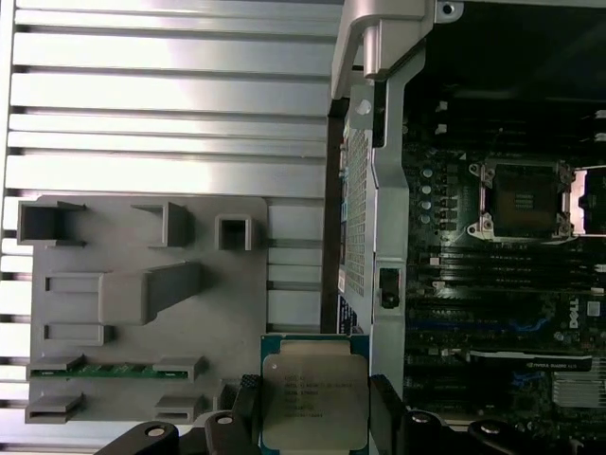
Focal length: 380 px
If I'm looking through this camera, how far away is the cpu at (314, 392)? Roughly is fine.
14 centimetres
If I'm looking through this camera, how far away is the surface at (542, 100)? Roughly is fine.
34 centimetres
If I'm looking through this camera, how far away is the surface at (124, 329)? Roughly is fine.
35 centimetres
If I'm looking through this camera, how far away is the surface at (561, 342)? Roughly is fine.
34 centimetres
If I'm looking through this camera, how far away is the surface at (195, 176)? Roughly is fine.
36 centimetres
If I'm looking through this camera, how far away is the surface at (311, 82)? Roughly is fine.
36 centimetres
